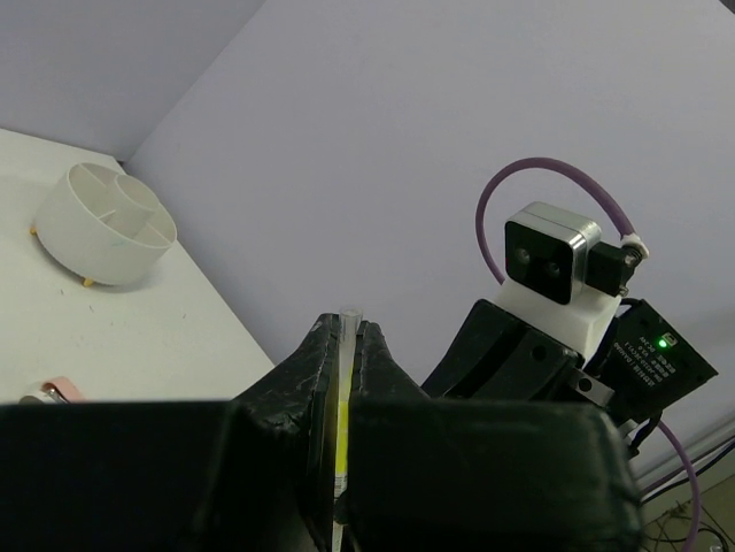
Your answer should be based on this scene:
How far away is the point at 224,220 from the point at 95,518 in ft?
2.805

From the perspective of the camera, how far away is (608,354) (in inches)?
10.39

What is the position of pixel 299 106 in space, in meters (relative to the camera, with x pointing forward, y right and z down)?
(0.786, -0.120, -0.304)

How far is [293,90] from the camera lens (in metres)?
0.787

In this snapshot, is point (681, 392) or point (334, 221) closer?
point (681, 392)

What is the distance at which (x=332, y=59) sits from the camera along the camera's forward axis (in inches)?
30.14

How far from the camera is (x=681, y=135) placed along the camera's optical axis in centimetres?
62.9

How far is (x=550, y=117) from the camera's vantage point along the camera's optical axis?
26.77 inches

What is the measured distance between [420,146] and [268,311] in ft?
1.298

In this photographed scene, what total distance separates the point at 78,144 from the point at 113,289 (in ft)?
1.099

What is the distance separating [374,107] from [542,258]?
23.88 inches

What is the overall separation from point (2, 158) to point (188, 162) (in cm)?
29.6

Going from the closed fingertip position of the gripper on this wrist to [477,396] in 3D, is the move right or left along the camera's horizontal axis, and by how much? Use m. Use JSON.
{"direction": "right", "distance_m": 0.058}

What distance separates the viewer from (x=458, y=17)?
27.79 inches

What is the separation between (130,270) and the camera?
0.571 meters

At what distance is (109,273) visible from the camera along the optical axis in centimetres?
55.6

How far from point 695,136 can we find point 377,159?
46.3 centimetres

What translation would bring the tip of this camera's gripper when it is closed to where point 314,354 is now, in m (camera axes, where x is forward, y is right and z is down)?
(-0.041, -0.007, 0.001)

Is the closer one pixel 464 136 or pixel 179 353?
pixel 179 353

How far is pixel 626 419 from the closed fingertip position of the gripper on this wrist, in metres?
0.206

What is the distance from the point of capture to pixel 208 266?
2.796 feet

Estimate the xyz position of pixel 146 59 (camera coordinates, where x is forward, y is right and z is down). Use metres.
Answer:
(0.717, -0.356, -0.355)

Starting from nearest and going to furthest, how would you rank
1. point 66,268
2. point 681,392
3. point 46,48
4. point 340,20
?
point 681,392 → point 66,268 → point 46,48 → point 340,20

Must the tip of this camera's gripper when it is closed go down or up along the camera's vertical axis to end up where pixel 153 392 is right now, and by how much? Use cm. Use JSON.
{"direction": "down", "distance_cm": 11.6}

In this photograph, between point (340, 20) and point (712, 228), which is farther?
point (340, 20)

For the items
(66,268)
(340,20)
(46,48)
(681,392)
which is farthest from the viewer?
(340,20)

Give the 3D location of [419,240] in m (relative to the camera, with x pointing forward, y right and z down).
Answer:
(0.751, 0.087, -0.065)
